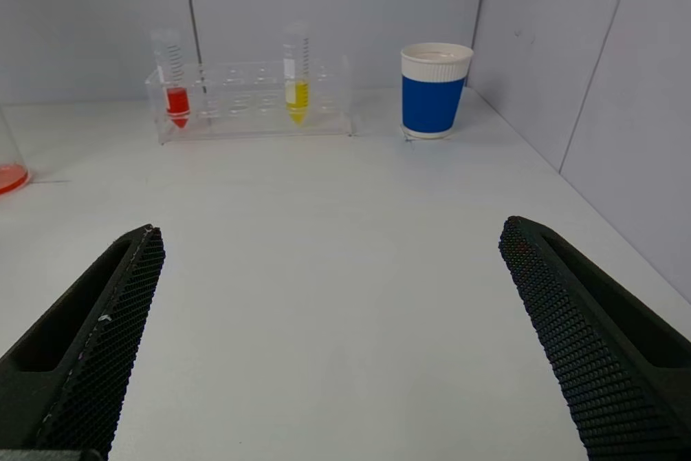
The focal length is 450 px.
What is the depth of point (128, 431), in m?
0.240
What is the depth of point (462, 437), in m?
0.229
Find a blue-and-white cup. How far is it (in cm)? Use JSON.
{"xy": [436, 62], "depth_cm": 46.3}
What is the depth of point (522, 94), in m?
0.515
